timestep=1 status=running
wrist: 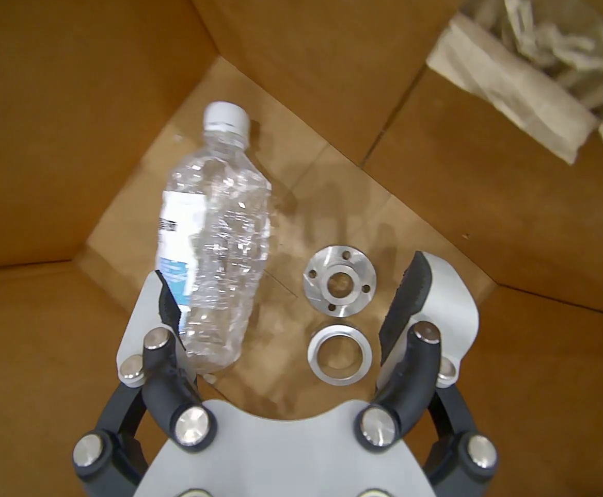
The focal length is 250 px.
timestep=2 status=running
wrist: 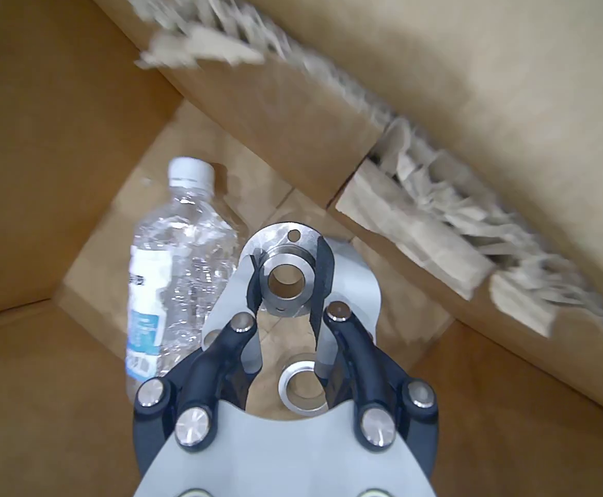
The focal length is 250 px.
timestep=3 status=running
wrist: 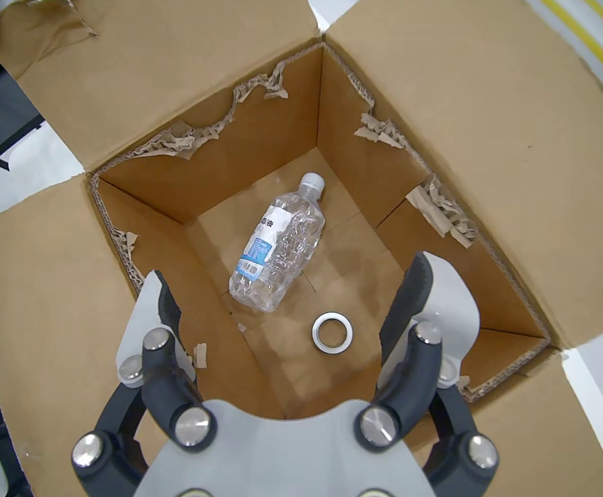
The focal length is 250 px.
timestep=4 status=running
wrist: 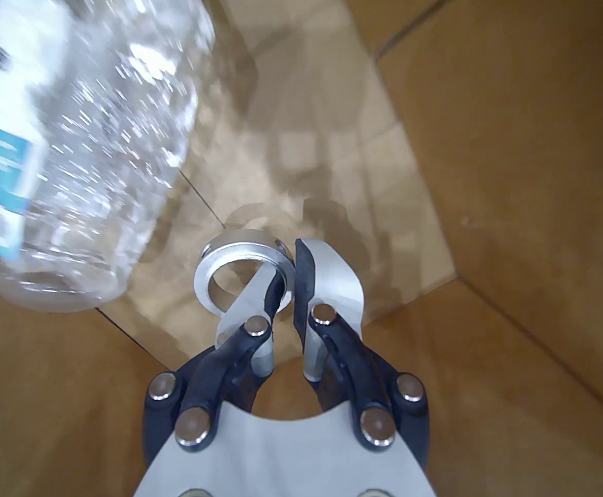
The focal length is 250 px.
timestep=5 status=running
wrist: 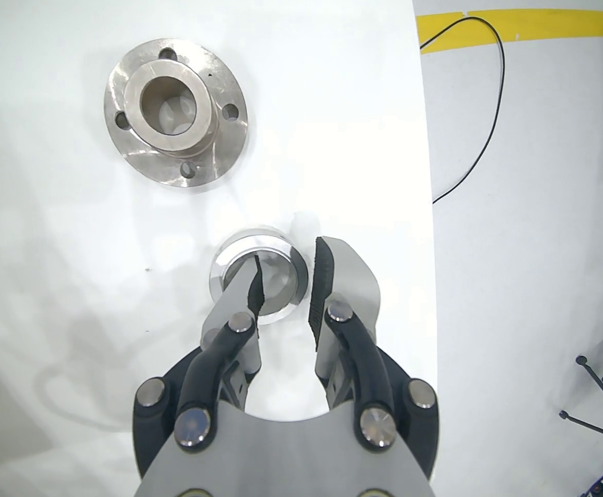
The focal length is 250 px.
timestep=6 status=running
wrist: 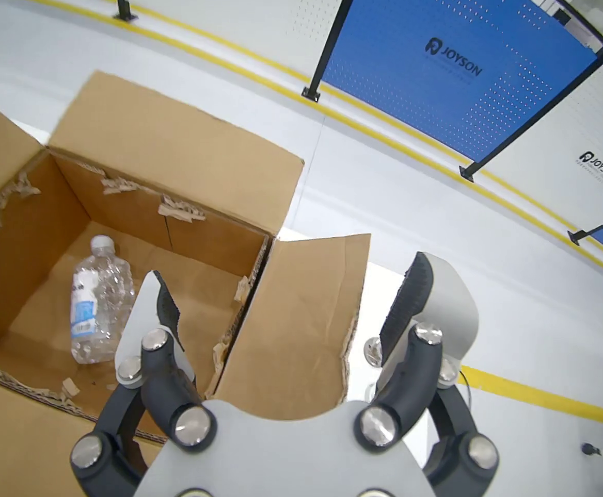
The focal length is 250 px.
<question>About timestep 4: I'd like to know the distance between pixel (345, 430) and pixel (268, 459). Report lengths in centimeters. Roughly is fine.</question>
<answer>~2 centimeters.</answer>
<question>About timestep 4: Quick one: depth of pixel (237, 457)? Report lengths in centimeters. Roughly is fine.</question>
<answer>~6 centimeters.</answer>
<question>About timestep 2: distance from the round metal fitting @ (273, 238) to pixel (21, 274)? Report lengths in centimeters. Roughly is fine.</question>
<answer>~19 centimeters.</answer>
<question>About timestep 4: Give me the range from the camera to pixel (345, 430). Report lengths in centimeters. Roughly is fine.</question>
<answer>~6 centimeters.</answer>
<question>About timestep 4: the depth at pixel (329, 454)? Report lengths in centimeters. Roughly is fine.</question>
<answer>~6 centimeters.</answer>
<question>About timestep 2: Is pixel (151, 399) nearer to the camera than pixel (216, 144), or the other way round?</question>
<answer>Pixel (151, 399).</answer>
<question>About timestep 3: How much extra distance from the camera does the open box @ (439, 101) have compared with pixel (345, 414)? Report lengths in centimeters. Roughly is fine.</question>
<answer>~11 centimeters.</answer>
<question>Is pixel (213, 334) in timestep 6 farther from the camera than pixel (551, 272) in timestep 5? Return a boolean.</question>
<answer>False</answer>
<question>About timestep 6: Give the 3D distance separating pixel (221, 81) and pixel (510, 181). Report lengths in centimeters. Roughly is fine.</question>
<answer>~253 centimeters.</answer>
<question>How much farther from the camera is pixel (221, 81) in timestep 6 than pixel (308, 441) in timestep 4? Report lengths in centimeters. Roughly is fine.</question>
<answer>156 centimeters.</answer>
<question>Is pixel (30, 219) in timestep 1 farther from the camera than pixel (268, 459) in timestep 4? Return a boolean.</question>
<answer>True</answer>
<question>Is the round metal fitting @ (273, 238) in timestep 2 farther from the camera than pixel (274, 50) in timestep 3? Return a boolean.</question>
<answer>False</answer>
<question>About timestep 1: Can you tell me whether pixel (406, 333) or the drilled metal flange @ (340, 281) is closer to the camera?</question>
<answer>Pixel (406, 333).</answer>
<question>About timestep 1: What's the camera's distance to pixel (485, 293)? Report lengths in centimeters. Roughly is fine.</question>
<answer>~20 centimeters.</answer>
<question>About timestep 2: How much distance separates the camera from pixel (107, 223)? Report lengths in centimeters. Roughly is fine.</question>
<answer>~22 centimeters.</answer>
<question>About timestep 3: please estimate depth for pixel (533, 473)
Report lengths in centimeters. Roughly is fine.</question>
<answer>~14 centimeters.</answer>
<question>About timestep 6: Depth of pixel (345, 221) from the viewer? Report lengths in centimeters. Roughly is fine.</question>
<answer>~139 centimeters.</answer>
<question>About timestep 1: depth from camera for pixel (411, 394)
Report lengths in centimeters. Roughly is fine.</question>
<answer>~7 centimeters.</answer>
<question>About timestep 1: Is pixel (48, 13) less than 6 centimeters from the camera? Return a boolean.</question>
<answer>False</answer>
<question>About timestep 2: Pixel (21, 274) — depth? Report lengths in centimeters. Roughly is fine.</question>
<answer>~17 centimeters.</answer>
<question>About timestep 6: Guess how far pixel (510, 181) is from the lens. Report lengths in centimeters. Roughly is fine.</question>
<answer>~217 centimeters.</answer>
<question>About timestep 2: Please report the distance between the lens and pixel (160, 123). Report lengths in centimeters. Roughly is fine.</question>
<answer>~20 centimeters.</answer>
